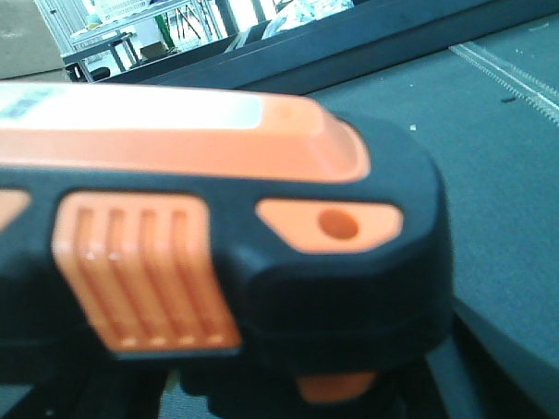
### Which one is less deep in the scene, the spot at (504, 144) or the spot at (339, 362)?
the spot at (339, 362)

### Is the gap between the camera and the spot at (500, 302) smaller than 400 millimetres?
yes

### camera distance: the spot at (296, 40) less than the spot at (485, 329)?
no

### Is the spot at (390, 321) less than 50 millimetres out from the lens?
no

